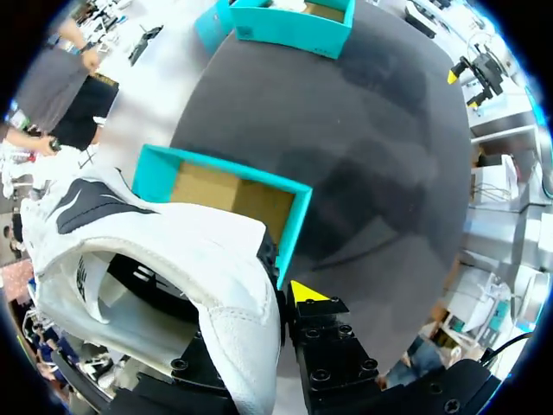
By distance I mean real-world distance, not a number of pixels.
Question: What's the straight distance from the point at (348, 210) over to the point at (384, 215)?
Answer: About 102 millimetres

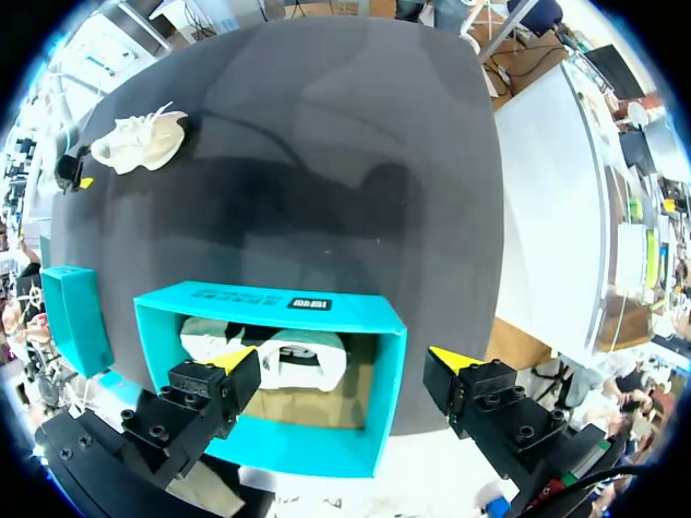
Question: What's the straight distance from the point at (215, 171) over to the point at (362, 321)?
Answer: About 353 millimetres

